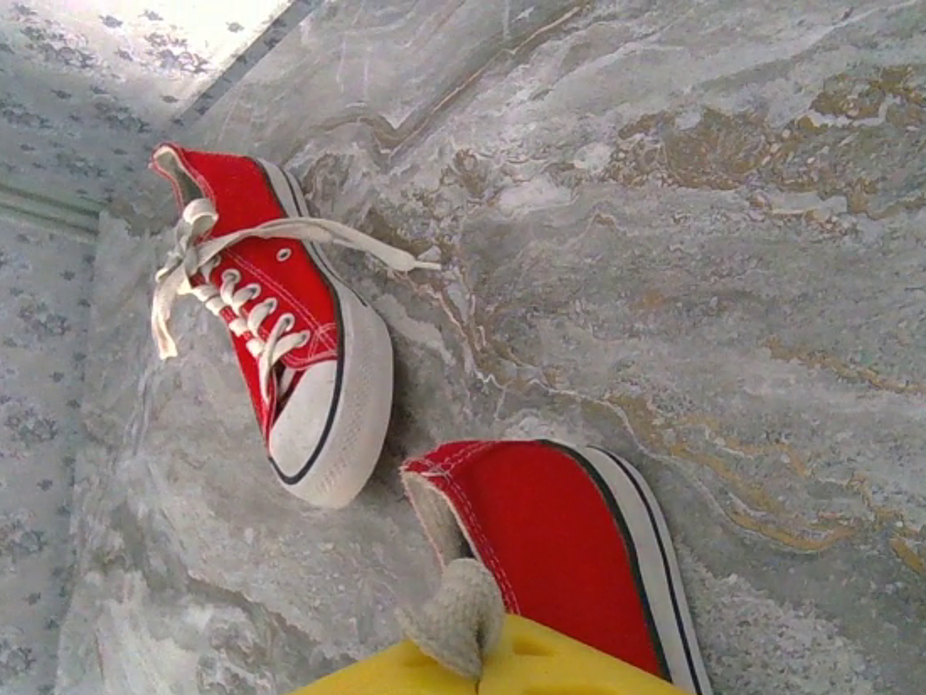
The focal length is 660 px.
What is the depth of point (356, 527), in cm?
33.0
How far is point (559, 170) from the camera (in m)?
0.266
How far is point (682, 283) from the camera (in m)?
0.222
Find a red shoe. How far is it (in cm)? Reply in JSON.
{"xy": [563, 522], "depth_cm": 19.5}
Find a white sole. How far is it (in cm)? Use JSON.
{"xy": [339, 472], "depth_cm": 28.0}
